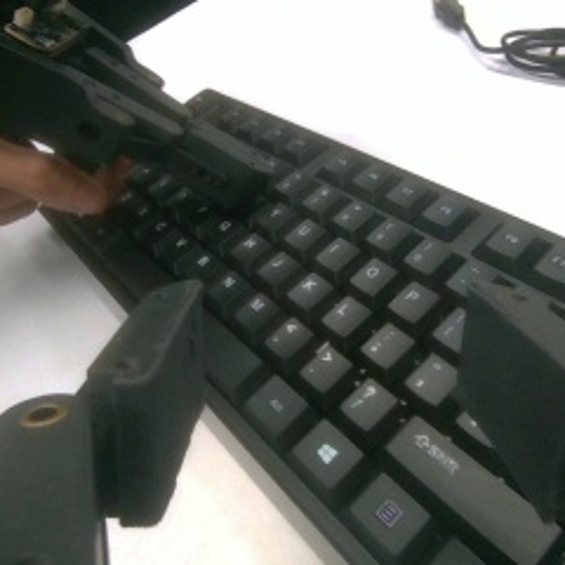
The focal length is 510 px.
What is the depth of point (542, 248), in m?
0.176
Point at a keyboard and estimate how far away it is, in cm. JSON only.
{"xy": [337, 269], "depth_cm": 19.3}
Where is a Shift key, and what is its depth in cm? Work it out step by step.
Pixel: (450, 483)
Edges: (448, 522), (488, 472)
Size in the image = √((488 − 448)² + (522 − 472)²) = 64 px
True size ≈ 1.7 cm
Depth = focal length × true size / size in the image = 510 × 1.7 / 64 = 13.5 cm
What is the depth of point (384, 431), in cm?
15.2
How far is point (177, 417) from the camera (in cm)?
8.0
